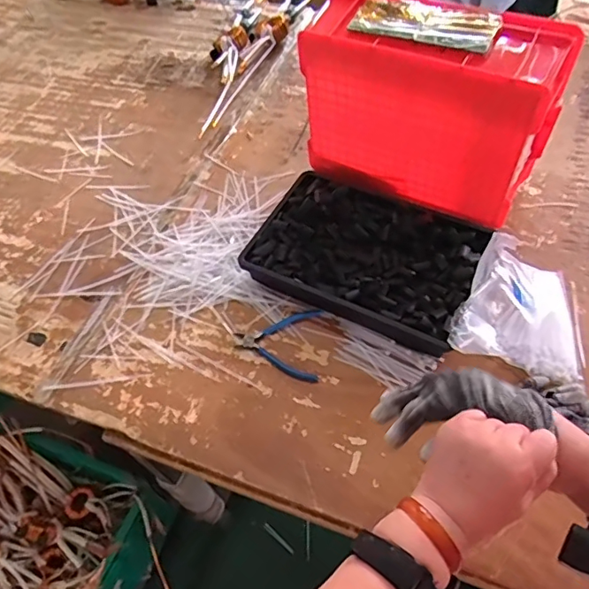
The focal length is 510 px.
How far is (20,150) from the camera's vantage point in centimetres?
113.8

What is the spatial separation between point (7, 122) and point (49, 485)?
2.739 ft

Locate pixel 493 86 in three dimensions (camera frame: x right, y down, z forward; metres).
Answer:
(0.271, -0.284, 0.697)

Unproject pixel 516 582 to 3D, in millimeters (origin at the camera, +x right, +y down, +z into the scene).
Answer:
(267, 347, 599)

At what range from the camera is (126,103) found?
1.207m

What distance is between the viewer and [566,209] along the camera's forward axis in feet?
3.007

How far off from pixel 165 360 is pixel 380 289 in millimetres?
361

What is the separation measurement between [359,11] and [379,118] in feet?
0.530

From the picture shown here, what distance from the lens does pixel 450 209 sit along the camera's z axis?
914 mm

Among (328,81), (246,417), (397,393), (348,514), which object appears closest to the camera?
(397,393)

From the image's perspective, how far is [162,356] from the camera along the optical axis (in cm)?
81.3

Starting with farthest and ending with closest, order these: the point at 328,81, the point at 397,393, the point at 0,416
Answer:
the point at 0,416
the point at 328,81
the point at 397,393

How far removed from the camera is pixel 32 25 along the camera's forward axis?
1.425 meters

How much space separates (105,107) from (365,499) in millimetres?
1038

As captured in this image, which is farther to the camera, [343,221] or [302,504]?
[343,221]

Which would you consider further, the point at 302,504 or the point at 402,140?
the point at 402,140

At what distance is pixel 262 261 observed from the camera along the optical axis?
832mm

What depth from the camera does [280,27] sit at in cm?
125.4

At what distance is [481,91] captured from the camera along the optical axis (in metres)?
0.713

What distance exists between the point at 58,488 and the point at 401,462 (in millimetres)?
819

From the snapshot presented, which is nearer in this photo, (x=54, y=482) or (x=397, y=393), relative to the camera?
(x=397, y=393)

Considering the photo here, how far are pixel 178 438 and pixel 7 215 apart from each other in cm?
61.5

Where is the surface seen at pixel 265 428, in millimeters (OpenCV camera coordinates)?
(-41, 194, 730)
